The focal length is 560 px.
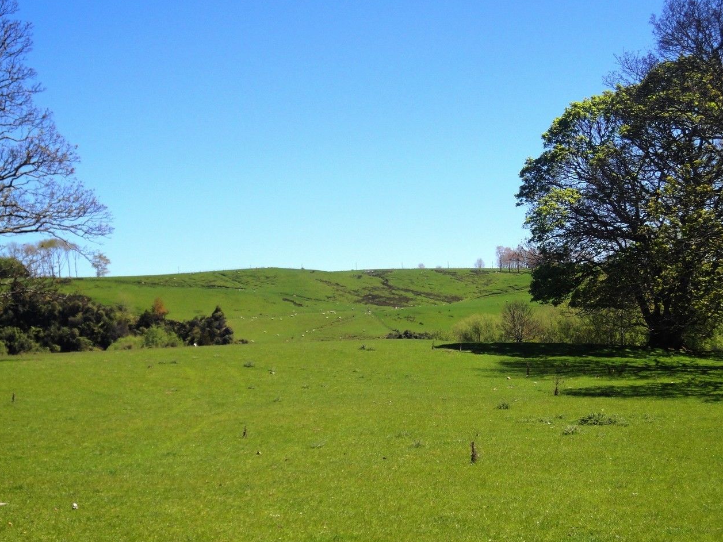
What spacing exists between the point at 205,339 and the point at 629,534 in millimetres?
58843

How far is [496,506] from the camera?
12220 mm

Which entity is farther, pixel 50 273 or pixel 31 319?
pixel 31 319

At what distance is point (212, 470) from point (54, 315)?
52.6 meters

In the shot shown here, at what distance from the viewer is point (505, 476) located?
14.4 m

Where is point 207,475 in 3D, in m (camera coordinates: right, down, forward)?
(-4.60, 6.11, 16.77)

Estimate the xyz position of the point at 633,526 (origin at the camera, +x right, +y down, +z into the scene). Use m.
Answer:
(5.13, 4.82, 10.62)

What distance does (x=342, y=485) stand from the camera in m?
14.8

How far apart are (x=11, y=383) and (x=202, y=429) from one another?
14811 millimetres

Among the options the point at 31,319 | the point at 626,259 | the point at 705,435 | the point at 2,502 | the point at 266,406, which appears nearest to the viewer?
the point at 2,502

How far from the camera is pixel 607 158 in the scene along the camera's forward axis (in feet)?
118

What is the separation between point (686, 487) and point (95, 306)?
218ft

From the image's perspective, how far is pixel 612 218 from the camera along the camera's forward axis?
36.8m

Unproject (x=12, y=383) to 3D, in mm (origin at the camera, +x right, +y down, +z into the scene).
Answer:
(-19385, 6261, 31205)

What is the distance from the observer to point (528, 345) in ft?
169

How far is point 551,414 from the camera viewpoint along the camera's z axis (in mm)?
23230

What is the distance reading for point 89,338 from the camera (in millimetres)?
62691

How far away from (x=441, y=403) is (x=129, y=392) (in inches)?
681

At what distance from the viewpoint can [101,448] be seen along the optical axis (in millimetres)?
20720

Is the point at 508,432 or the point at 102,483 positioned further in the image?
the point at 508,432

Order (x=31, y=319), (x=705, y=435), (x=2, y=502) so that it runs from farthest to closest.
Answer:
(x=31, y=319) > (x=705, y=435) > (x=2, y=502)

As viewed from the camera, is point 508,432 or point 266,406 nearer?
point 508,432

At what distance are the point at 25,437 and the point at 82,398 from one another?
7696mm
